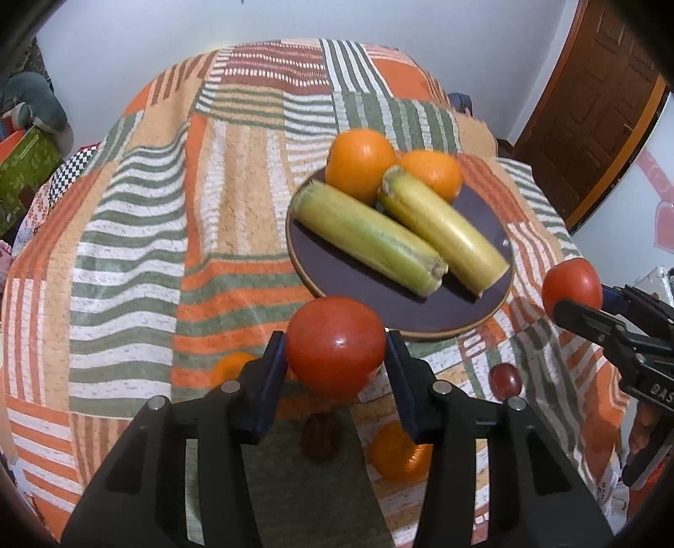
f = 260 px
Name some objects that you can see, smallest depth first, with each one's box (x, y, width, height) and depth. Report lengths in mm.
1. orange fruit: [369, 420, 64, 65]; 99 mm
2. orange fruit: [210, 352, 47, 35]; 122 mm
3. dark red grape: [489, 363, 33, 38]; 132 mm
4. dark purple plate: [286, 185, 228, 155]; 161 mm
5. orange fruit: [325, 128, 72, 77]; 175 mm
6. orange fruit: [398, 150, 65, 54]; 195 mm

